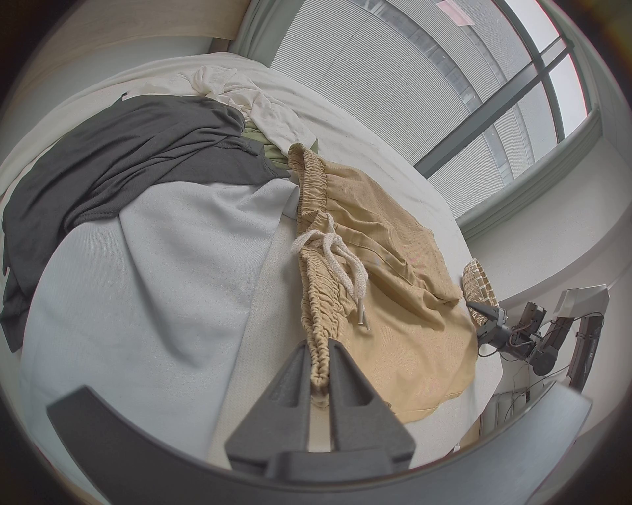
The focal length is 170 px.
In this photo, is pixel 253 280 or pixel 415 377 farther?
pixel 415 377

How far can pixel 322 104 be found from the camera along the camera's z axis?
0.591m

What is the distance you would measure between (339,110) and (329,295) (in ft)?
3.145

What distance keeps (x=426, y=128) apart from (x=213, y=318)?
1565 millimetres

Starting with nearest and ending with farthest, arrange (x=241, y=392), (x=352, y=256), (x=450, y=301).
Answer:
1. (x=241, y=392)
2. (x=352, y=256)
3. (x=450, y=301)

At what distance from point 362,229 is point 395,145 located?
1.300 m

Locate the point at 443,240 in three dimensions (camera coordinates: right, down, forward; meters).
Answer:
(0.493, -0.048, 0.558)

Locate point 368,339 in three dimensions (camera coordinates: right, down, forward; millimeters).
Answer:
(58, 95, 170)

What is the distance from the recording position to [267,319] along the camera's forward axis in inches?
5.55

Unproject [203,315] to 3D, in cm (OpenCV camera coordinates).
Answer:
(-7.9, 4.5, 10.3)

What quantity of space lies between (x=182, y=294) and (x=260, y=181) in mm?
135

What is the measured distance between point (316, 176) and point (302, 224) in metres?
0.067

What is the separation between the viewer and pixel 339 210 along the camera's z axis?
0.198 metres

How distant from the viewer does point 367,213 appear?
21.2 cm

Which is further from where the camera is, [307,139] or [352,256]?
[307,139]

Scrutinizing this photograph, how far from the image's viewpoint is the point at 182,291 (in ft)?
0.322

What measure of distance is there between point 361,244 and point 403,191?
0.443 meters

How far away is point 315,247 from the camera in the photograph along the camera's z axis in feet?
0.490

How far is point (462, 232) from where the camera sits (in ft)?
4.677

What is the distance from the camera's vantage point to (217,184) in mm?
140

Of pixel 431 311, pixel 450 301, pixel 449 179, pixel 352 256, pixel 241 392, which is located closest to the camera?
pixel 241 392

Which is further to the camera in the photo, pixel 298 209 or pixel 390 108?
pixel 390 108

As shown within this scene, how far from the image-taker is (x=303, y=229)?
0.185 metres
